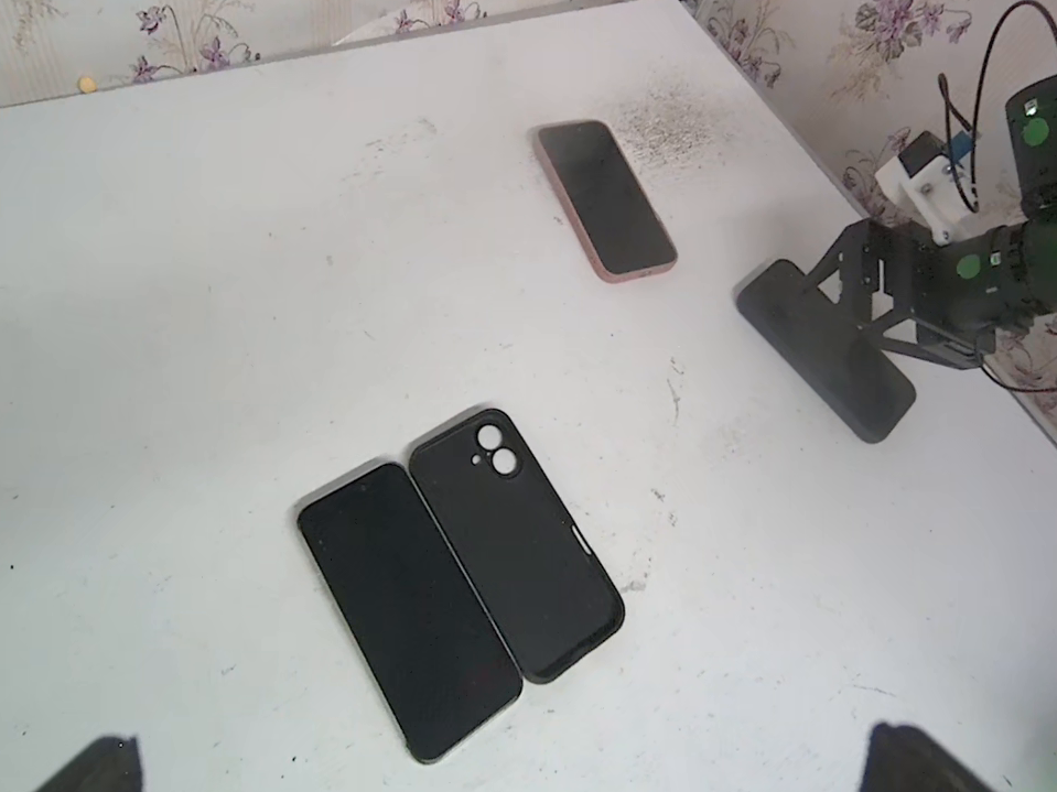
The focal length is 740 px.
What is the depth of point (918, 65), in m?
0.705
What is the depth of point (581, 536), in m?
0.462
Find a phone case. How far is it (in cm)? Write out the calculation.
Position in the image: (541, 583)
Opposite edges: (466, 573), (566, 511)
Size in pixels = √((566 − 466)² + (573 − 511)²) = 118 px
Actual size ≈ 7.3 cm
Distance = focal length × actual size / size in pixels = 740 × 7.3 / 118 = 45.8 cm
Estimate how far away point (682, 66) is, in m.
0.746
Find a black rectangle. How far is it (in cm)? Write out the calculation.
Position in the image: (395, 577)
Opposite edges: (354, 639), (466, 581)
Size in pixels = √((466 − 354)² + (639 − 581)²) = 126 px
Actual size ≈ 6.8 cm
Distance = focal length × actual size / size in pixels = 740 × 6.8 / 126 = 39.9 cm
